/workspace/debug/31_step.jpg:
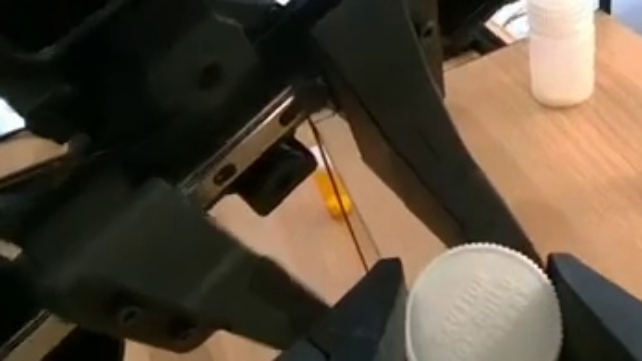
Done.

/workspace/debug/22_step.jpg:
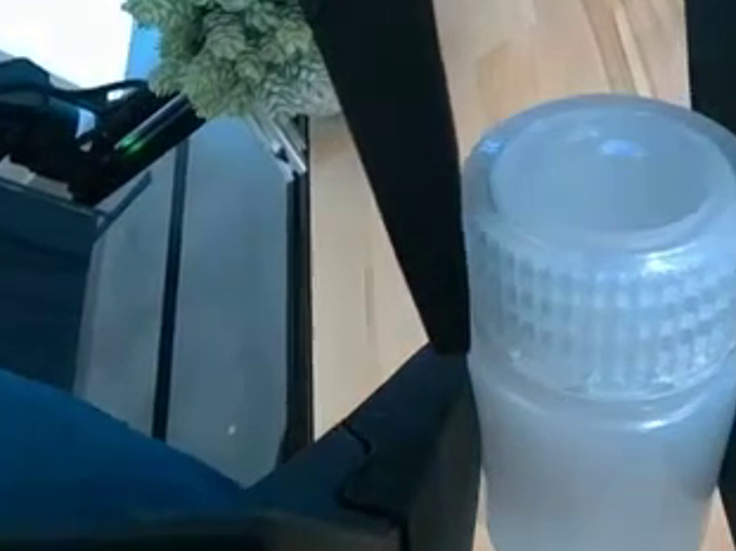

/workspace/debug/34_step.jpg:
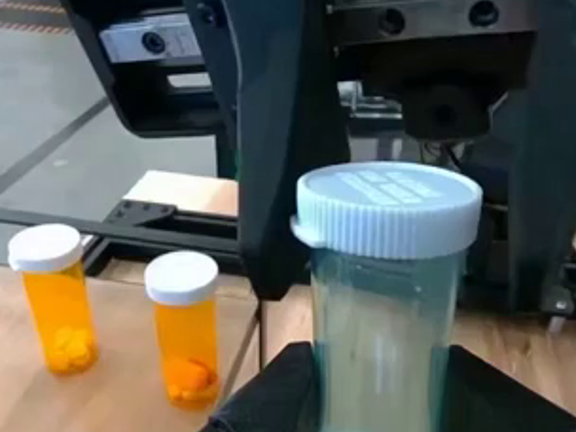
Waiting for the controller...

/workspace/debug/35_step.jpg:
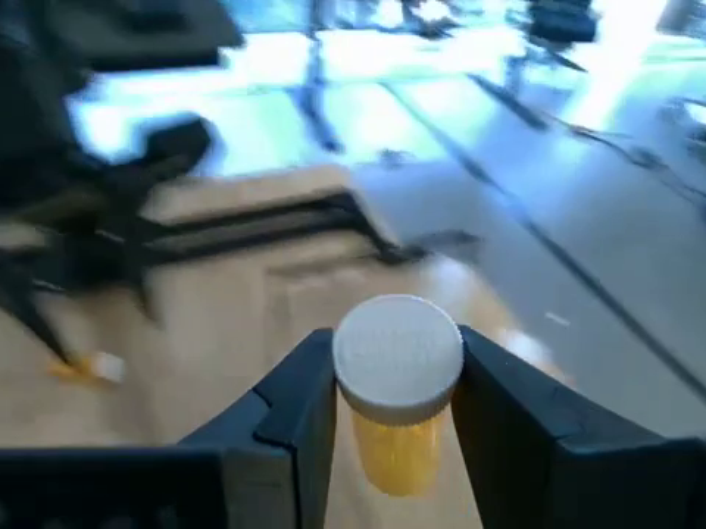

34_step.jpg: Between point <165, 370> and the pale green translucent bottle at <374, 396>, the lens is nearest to the pale green translucent bottle at <374, 396>.
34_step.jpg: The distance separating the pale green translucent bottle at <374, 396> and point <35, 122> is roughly 129.5in.
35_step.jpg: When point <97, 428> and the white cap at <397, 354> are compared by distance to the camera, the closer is the white cap at <397, 354>.
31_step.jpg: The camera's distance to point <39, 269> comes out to 4.9in.
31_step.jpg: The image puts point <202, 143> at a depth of 5.4in.
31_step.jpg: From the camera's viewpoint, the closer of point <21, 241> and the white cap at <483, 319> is the white cap at <483, 319>.
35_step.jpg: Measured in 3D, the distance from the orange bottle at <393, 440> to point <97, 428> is 18.4in.
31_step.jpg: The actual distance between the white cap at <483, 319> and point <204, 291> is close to 2.4in.
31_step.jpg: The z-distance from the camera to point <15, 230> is 5.1in.
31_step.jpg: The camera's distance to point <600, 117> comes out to 11.3in.
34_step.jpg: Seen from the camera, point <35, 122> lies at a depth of 122.1in.
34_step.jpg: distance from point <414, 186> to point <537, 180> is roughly 1.0in
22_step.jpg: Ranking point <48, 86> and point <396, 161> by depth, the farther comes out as point <48, 86>.
